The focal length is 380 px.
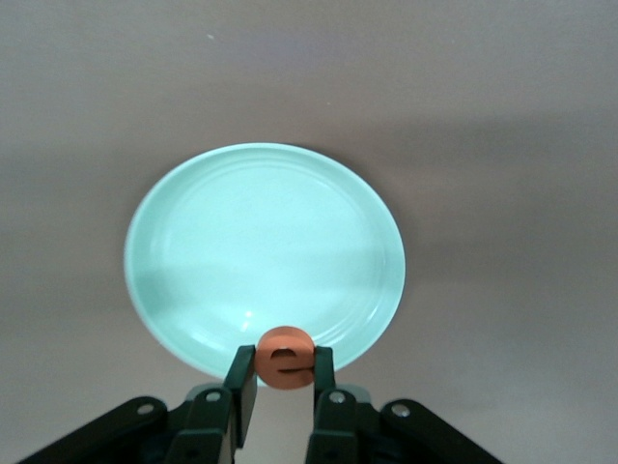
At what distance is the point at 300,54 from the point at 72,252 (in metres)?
0.22

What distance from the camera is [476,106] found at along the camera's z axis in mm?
248

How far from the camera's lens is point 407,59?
0.23 metres

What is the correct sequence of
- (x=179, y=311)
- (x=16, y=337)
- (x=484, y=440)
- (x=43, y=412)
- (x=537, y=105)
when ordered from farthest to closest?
(x=484, y=440) → (x=43, y=412) → (x=16, y=337) → (x=179, y=311) → (x=537, y=105)

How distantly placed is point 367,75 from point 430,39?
1.72 inches

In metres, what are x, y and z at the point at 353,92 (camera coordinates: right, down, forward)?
(0.028, -0.092, 0.242)

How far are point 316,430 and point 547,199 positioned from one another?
0.26 metres

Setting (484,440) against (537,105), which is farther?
(484,440)

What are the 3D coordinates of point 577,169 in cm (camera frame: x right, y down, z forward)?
(19.3, -4.6, 26.7)

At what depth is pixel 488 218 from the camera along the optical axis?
281 millimetres

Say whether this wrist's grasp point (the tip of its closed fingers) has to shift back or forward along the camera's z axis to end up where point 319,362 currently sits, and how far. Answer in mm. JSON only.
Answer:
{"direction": "back", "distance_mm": 23}

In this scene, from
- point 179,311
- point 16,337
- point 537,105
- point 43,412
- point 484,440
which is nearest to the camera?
point 537,105

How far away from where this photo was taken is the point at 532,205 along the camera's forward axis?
0.28 meters

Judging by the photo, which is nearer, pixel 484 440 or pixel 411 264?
pixel 411 264

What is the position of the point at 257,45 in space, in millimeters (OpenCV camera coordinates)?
(-33, -116, 230)

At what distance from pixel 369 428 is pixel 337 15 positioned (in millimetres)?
221

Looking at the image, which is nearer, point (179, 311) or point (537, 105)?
point (537, 105)

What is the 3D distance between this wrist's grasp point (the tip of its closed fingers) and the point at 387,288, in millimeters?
138

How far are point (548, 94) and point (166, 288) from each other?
304 millimetres

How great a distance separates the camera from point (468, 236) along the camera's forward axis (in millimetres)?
287

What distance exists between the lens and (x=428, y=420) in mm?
104

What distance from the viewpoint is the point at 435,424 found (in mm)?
103

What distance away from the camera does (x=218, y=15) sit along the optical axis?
222 millimetres

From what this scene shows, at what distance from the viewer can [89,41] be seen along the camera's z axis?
8.89 inches

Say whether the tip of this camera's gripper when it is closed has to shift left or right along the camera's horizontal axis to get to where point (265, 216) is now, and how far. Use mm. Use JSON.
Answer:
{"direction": "left", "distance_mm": 23}

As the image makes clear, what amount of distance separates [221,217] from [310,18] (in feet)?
0.47

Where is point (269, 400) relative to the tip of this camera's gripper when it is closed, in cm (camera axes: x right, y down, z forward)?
(-2.9, 9.9, 19.0)
